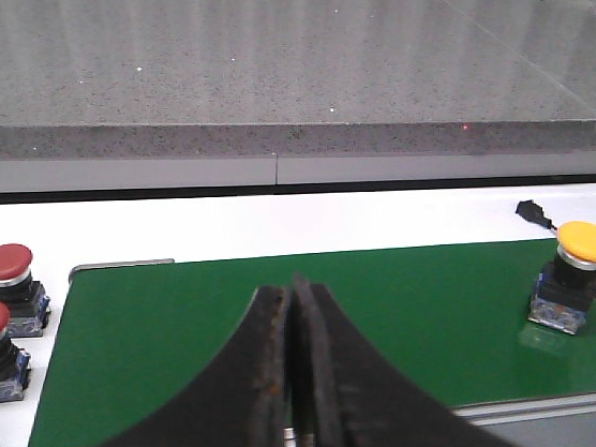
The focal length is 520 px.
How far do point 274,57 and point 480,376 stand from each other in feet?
1.682

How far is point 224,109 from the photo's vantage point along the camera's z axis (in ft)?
1.893

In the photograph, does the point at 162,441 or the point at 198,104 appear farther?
the point at 198,104

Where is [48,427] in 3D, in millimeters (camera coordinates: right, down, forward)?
(-141, 115, 302)

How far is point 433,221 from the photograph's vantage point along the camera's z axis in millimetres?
595

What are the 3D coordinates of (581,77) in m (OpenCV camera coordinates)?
(0.380, -0.196, 0.710)

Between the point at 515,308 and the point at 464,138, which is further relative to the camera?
the point at 464,138

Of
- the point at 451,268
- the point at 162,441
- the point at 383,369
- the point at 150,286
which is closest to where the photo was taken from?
the point at 162,441

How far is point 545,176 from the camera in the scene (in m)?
0.674

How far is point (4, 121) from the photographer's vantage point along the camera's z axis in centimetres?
52.8

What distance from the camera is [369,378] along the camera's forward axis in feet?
0.253

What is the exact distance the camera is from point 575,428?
1.173ft

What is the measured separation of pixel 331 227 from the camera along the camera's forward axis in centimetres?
57.6

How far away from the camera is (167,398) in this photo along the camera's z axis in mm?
321

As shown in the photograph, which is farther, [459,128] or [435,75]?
[435,75]

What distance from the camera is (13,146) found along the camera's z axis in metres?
0.537

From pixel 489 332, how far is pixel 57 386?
28.5cm

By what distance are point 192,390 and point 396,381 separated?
2.9 cm

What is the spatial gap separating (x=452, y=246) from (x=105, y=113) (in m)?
0.378

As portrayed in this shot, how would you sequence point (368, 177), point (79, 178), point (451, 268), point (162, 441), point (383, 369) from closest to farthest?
point (162, 441) → point (383, 369) → point (451, 268) → point (79, 178) → point (368, 177)

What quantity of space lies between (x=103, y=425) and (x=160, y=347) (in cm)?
6.0

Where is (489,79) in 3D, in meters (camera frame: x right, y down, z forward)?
(0.249, -0.187, 0.685)

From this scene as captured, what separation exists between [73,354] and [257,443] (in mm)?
321
